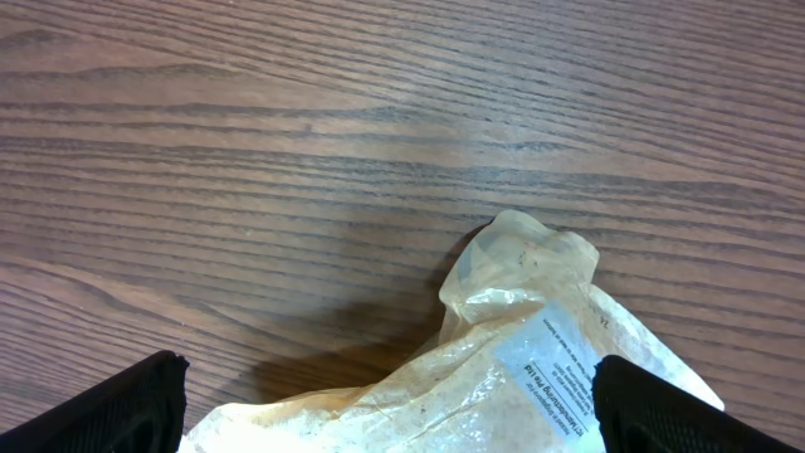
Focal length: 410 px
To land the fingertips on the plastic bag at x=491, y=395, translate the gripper 0.034 metres to the right, 0.049 metres down and 0.039 metres forward.
